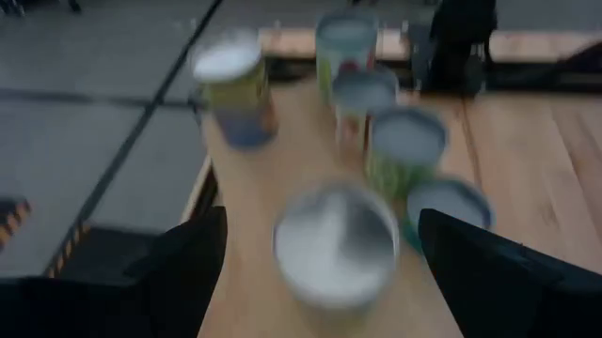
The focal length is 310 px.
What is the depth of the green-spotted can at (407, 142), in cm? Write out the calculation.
Real span ≈ 8.1 cm
Edge pixels: (400, 199), (412, 107)
Span in pixels = √((412 - 400)² + (199 - 107)²) = 93 px
Distance from the camera = focal length · real span / span in pixels = 310 · 8.1 / 93 = 27.0 cm
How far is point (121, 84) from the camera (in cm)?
210.9
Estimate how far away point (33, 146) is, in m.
1.821
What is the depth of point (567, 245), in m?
0.384
